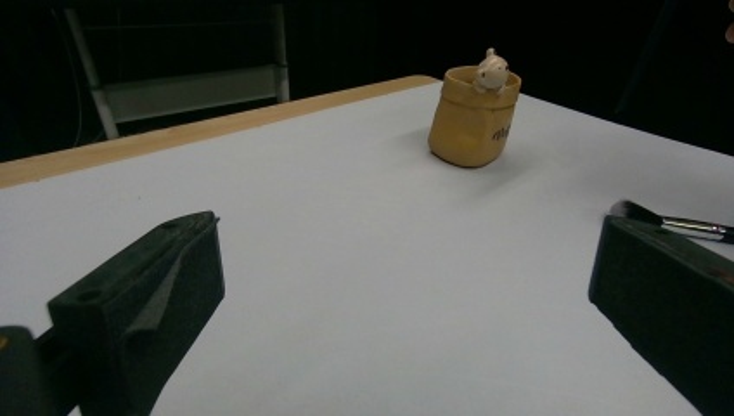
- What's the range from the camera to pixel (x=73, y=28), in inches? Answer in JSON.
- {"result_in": 48.1}
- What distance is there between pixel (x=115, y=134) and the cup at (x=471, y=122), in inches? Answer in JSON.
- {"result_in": 59.8}
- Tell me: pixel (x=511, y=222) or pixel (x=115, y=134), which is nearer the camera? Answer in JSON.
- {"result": "pixel (x=511, y=222)"}
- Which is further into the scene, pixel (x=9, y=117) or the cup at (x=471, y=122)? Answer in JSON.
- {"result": "pixel (x=9, y=117)"}
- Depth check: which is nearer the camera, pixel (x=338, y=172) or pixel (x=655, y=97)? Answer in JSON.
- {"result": "pixel (x=338, y=172)"}
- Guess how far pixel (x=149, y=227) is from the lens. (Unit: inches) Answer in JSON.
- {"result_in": 10.5}
